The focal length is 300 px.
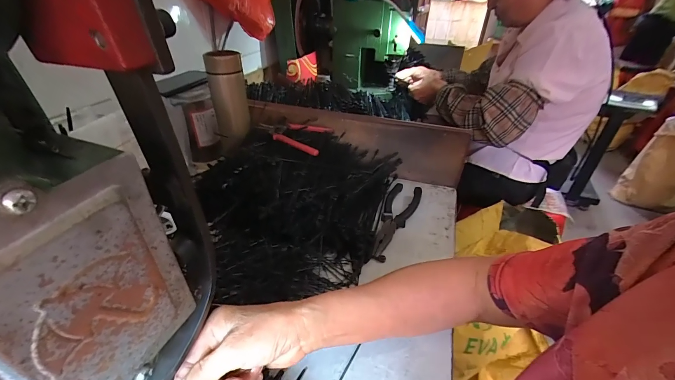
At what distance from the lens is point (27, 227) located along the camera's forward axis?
0.350 ft

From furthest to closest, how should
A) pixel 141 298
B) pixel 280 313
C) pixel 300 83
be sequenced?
1. pixel 300 83
2. pixel 280 313
3. pixel 141 298

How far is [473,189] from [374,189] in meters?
0.503

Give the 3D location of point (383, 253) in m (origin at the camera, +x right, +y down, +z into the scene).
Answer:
(0.067, 0.093, 0.438)

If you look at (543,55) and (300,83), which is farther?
(300,83)

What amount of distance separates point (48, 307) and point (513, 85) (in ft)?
2.780

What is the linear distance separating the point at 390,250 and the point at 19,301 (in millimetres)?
391

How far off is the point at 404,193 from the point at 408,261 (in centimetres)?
15.9

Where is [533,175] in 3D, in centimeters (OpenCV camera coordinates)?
(56.4, -4.1, 86.7)

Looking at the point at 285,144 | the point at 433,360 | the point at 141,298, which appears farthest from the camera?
the point at 285,144

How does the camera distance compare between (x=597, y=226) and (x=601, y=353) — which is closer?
(x=601, y=353)

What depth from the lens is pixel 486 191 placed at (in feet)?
3.008

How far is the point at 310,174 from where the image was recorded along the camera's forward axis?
0.469 m

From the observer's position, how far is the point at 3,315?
0.102 meters

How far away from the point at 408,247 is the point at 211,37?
2.096ft

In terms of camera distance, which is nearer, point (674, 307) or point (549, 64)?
point (674, 307)

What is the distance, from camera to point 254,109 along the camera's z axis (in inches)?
24.26

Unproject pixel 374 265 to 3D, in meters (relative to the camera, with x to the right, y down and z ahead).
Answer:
(0.053, 0.106, 0.424)

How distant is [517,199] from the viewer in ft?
3.007

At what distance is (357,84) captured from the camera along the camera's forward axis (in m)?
1.006

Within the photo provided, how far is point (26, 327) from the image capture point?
108 mm

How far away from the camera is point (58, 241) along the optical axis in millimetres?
113
